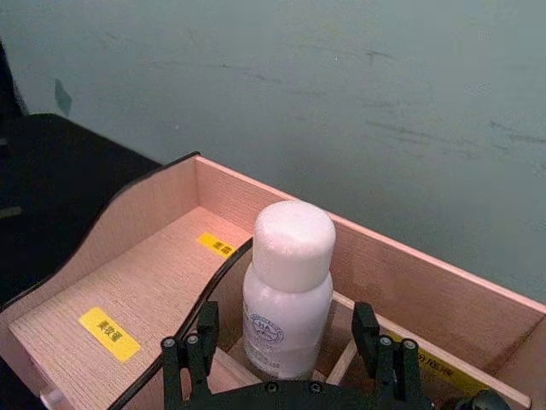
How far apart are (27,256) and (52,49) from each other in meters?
0.423

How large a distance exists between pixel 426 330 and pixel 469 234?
127mm

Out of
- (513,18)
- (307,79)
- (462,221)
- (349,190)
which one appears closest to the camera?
(513,18)

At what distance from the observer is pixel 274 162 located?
415mm

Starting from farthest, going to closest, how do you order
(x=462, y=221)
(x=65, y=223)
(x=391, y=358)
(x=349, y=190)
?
(x=65, y=223)
(x=349, y=190)
(x=462, y=221)
(x=391, y=358)

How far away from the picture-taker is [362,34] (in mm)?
285

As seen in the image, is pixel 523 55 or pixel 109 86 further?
pixel 109 86

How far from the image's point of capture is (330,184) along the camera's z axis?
37.9 cm

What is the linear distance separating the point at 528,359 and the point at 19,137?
0.773m

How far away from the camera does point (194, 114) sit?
0.459 metres

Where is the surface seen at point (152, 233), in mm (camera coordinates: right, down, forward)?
(-103, 25, 292)

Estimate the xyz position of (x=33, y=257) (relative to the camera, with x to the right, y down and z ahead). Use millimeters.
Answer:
(-268, 59, 376)

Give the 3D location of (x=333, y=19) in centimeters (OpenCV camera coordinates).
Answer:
(5.5, -16.3, 29.3)

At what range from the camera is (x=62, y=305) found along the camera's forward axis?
0.230m

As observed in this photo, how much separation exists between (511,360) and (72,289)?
28.9 centimetres

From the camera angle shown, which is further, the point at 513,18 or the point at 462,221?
the point at 462,221

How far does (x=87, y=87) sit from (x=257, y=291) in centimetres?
59.8

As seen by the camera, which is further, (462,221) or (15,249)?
(15,249)

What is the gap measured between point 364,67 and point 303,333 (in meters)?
0.240

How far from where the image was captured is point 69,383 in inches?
7.47

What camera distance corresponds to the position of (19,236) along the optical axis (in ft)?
1.325

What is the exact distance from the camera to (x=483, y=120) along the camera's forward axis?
0.861ft

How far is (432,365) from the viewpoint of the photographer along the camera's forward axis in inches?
6.73
